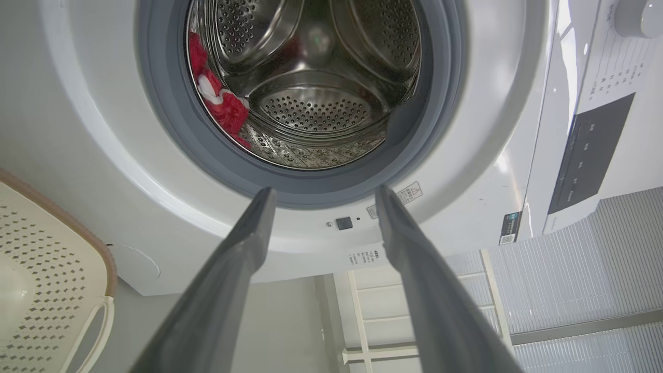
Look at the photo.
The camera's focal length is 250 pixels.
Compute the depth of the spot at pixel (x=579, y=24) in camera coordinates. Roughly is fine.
approx. 8 inches
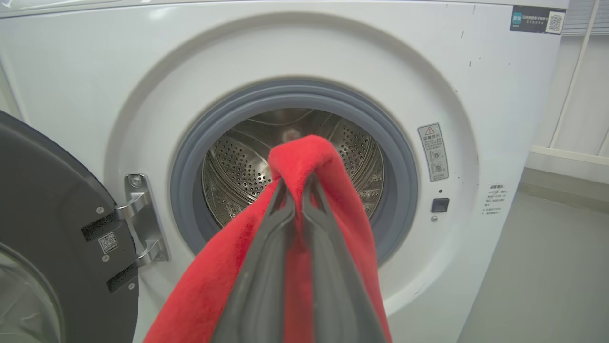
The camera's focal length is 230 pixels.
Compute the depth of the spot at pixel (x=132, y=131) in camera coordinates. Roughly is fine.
approx. 11 inches
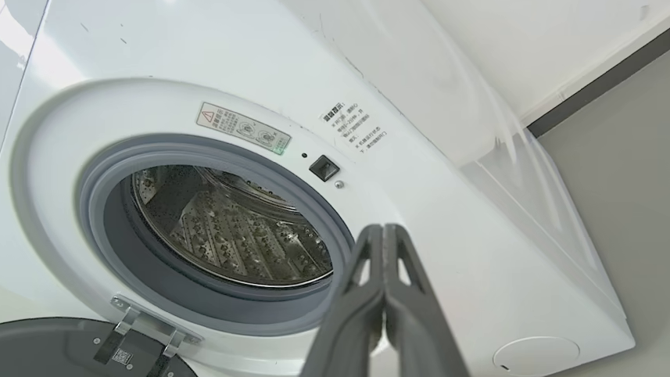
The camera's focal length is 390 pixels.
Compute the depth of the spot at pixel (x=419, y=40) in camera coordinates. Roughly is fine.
approx. 20 inches
